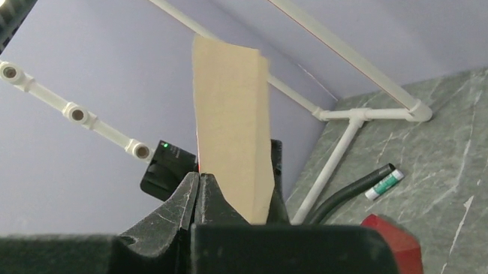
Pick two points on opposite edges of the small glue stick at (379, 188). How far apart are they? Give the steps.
True size ≈ 8.2 cm
Edges: (368, 197), (401, 172)
Size in pixels = √((401 - 368)² + (197 - 172)²) = 41 px
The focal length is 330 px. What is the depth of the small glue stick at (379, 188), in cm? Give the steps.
Depth = focal length · true size / size in pixels = 330 · 8.2 / 41 = 66.0 cm
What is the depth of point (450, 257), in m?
0.48
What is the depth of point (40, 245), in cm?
3.3
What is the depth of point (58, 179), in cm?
84.3
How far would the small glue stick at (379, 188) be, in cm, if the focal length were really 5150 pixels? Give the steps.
Depth = focal length · true size / size in pixels = 5150 · 8.2 / 41 = 1030.0 cm
